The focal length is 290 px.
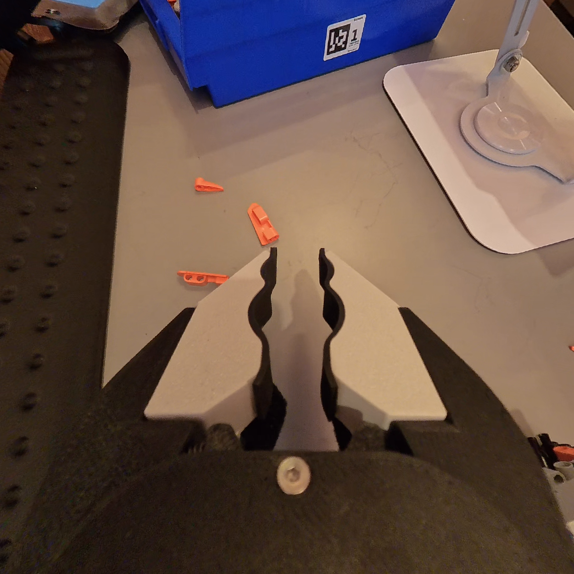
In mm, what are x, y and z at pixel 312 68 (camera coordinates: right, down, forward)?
(26, -217, 275)

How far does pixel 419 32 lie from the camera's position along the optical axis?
29.0cm

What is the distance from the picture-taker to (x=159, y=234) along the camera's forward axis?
0.223 m

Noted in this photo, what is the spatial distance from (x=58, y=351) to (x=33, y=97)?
0.224m

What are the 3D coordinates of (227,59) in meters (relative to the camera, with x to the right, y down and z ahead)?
(-0.049, -0.188, 0.231)

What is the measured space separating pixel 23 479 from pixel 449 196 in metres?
0.328

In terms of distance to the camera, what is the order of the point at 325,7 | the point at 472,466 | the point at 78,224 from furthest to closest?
the point at 325,7, the point at 78,224, the point at 472,466

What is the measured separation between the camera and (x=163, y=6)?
0.241 meters

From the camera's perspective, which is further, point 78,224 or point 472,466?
point 78,224

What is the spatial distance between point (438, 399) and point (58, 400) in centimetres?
19.3

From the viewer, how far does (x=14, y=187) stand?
21.2cm

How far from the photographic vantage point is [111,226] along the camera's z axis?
0.723ft

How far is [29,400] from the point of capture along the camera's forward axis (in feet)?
0.537

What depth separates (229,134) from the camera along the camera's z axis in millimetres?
258

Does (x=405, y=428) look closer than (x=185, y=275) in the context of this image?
Yes

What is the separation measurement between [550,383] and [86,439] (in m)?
0.249

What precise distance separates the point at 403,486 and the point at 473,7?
512 millimetres

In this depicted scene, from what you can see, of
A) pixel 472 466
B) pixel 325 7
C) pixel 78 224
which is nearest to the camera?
pixel 472 466

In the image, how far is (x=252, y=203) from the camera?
231mm

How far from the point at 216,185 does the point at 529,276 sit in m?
0.254

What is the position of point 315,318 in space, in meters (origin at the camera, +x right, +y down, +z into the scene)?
(0.020, 0.021, 0.200)

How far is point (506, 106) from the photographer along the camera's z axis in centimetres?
25.5
